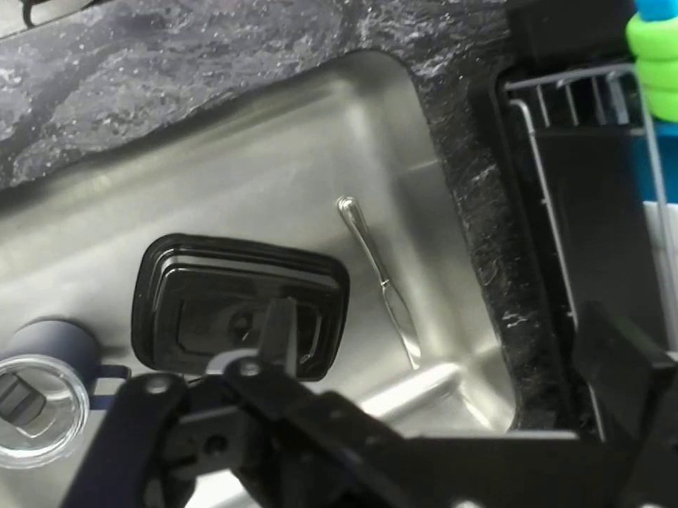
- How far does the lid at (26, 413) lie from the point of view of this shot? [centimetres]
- ~41.7 cm
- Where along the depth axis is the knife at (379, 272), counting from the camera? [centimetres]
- ~58.6 cm
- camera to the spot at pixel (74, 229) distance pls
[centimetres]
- ~49.1 cm
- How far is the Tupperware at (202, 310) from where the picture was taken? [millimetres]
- ~495 mm
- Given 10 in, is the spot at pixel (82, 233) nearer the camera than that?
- nope
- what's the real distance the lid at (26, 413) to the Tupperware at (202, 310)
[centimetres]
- ~16.1 cm
